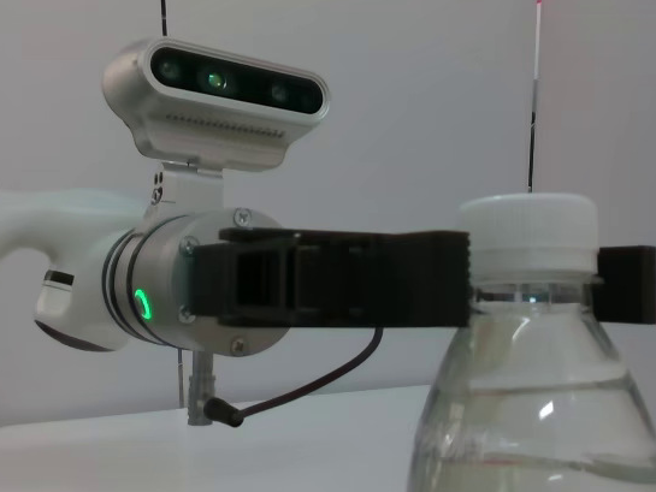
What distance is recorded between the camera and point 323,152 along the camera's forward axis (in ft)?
2.507

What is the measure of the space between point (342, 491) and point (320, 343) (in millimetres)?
223

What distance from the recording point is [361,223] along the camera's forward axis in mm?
788

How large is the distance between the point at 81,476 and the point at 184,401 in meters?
0.168

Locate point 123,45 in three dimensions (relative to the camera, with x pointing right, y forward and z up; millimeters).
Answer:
(-195, 703, 192)

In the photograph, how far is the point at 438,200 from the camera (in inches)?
31.49

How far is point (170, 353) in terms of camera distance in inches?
30.40

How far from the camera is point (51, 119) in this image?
702 millimetres

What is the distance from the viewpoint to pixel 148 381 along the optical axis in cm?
77.3

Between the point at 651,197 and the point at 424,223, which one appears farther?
the point at 424,223

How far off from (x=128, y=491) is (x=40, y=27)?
1.394 feet

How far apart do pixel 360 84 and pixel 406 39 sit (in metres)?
0.067

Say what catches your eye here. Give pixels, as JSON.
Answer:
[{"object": "cap", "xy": [529, 233]}]

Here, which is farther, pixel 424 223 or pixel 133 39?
pixel 424 223

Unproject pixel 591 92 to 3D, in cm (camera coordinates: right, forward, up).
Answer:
(25.8, 71.5, 15.1)

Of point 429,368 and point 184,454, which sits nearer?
point 184,454

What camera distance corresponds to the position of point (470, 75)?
781 millimetres

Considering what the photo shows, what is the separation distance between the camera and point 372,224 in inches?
31.17
